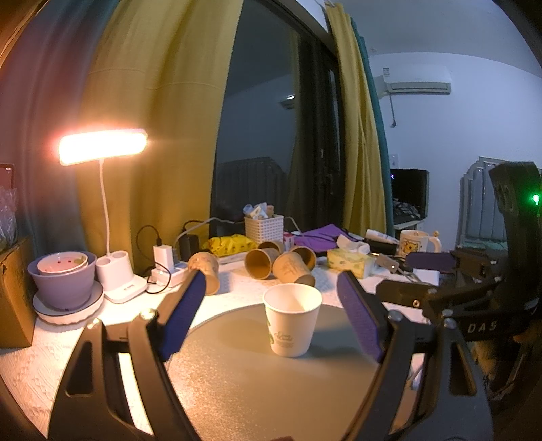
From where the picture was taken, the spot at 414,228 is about 145 cm away.
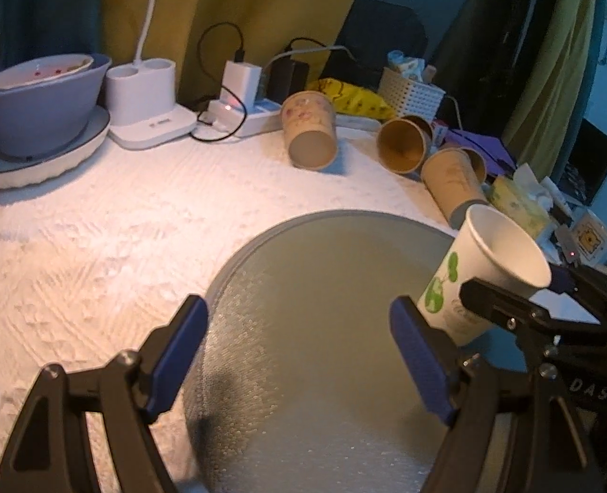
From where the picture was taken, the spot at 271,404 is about 13 cm away.
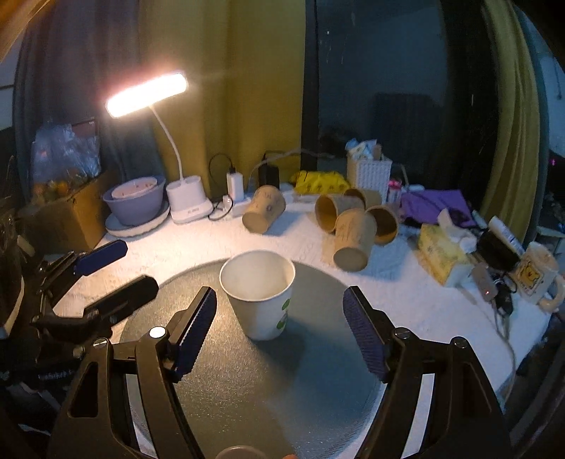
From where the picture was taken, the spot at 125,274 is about 30 cm away.
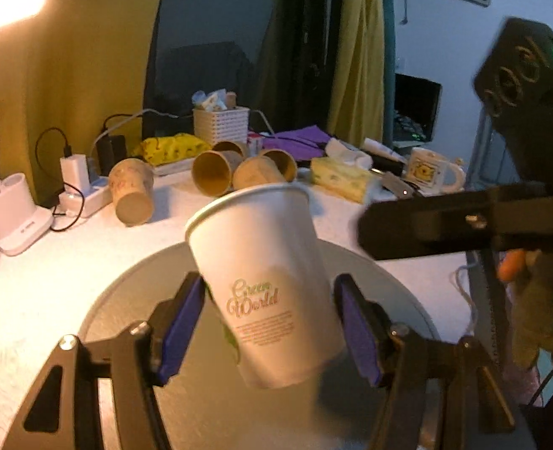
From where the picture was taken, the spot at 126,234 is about 28 cm away.
